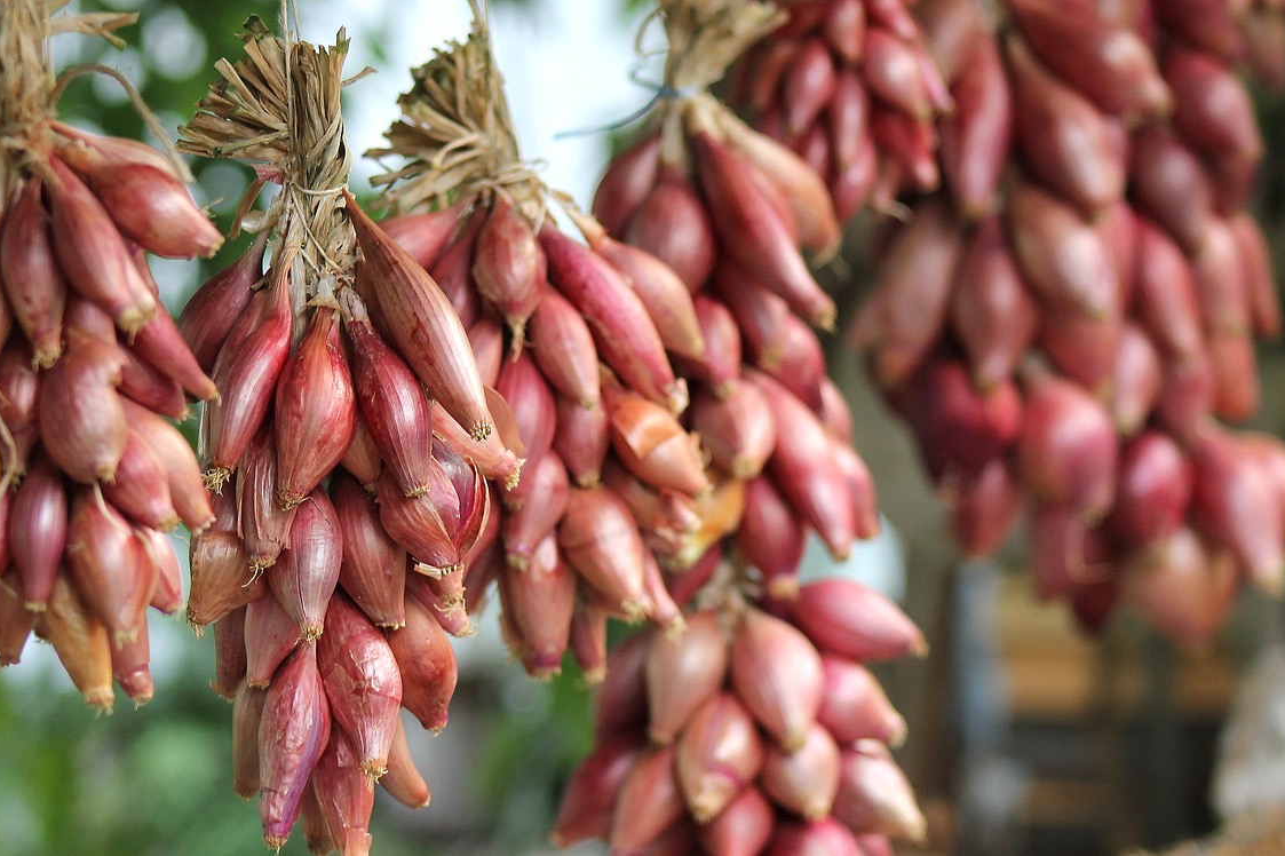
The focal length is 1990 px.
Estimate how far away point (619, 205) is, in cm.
121.0
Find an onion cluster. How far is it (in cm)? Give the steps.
Pixel: (327, 468)
Endpoints: (304, 46), (351, 849)
Size in the image = sqrt((351 - 304)**2 + (849 - 46)**2) = 804 px
Actual size ~ 36.9 cm
Depth = focal length * actual size / size in the image = 1990 * 36.9 / 804 = 91.3 cm
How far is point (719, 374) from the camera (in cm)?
113.5
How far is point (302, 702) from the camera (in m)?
0.901
